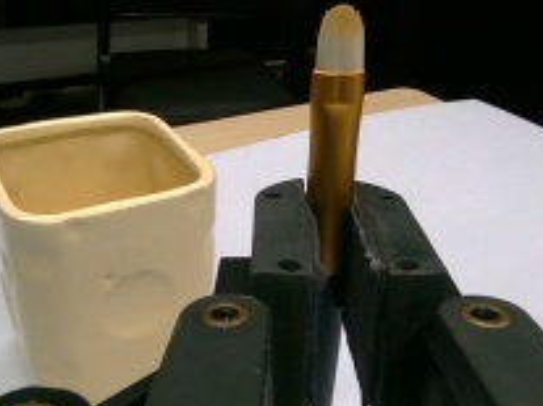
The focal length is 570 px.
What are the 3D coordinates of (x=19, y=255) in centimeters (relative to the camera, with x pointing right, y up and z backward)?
(-8.9, -1.9, -20.3)

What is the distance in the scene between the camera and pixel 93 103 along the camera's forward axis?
2.146 meters

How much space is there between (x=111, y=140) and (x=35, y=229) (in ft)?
0.291

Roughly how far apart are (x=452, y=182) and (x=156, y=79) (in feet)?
2.962

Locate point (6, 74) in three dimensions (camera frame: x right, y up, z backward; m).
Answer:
(-0.754, 0.365, -1.661)

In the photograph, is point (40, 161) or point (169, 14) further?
point (169, 14)

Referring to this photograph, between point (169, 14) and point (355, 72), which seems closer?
point (355, 72)

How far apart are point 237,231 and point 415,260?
31.4cm

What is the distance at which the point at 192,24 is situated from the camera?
6.030 feet

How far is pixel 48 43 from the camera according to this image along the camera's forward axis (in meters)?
1.689

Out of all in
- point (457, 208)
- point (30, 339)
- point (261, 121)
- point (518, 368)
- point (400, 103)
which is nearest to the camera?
point (518, 368)

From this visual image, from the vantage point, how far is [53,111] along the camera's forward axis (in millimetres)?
2074

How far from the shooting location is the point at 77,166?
27.3 centimetres

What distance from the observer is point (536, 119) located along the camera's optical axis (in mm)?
1228

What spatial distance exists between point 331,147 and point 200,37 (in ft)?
6.023

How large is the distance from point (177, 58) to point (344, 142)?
4.417 feet

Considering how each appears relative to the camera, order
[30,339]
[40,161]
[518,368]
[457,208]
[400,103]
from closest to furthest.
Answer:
[518,368], [30,339], [40,161], [457,208], [400,103]

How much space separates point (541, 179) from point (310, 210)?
0.463m

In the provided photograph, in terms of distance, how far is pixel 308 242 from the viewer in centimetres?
9.0

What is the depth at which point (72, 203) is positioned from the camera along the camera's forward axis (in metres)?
0.280

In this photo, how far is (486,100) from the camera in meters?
1.343

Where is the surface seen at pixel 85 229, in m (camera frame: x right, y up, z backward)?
(-0.065, -0.009, -0.202)

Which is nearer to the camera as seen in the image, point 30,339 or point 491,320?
point 491,320
